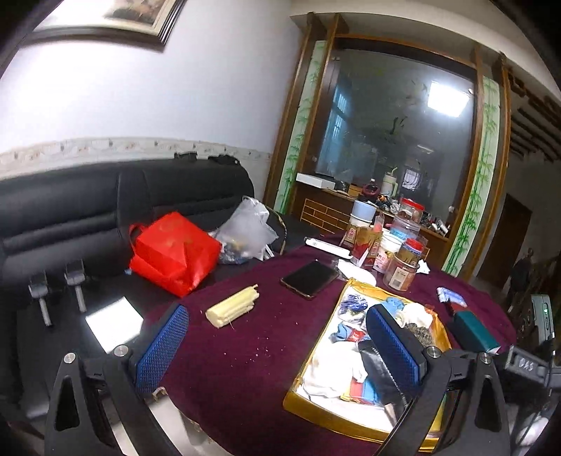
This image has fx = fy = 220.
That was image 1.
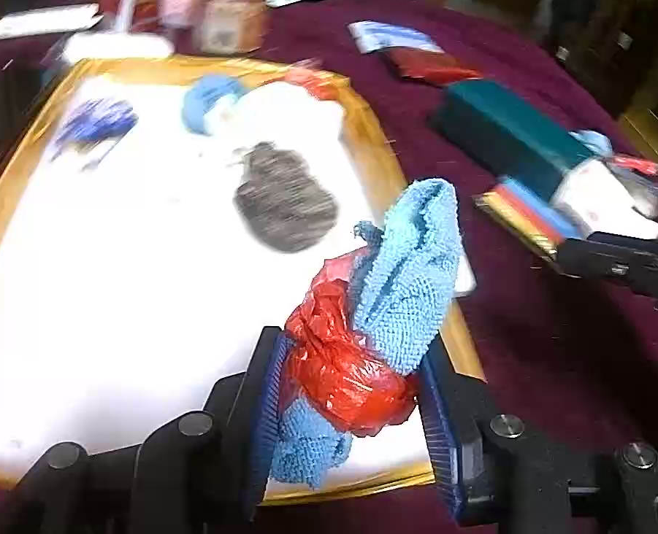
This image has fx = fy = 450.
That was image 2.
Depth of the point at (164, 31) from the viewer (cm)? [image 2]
42.8 cm
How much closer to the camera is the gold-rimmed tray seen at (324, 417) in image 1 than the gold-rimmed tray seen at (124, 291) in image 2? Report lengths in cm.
6.4 cm
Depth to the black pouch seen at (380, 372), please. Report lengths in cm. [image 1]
19.2 cm
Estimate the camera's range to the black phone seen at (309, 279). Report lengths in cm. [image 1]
44.6 cm
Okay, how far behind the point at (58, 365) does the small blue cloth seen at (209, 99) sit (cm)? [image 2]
10.8 cm
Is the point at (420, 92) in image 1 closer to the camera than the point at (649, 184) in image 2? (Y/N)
N
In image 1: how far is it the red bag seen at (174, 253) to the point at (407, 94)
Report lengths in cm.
178.8 cm
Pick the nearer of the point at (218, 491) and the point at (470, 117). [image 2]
The point at (218, 491)
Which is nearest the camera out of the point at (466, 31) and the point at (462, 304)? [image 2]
The point at (462, 304)
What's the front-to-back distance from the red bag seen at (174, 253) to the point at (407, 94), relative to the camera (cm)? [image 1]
38.4 cm
